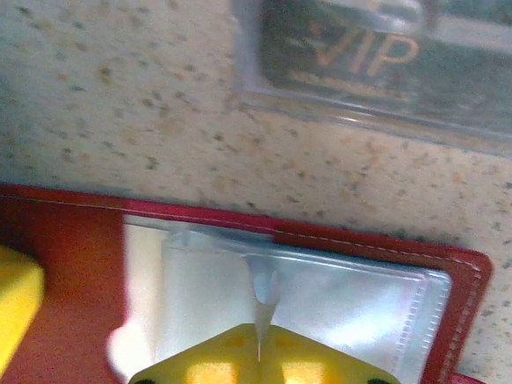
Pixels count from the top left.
Q1. Does the dark credit card at (368, 53) fall inside the right half of the frame?
A1. Yes.

Q2. Someone facing the camera is told to glance toward the card holder at (61, 291). With 12 o'clock straight ahead, should they glance nearer 9 o'clock or 3 o'clock?
A2. 3 o'clock.

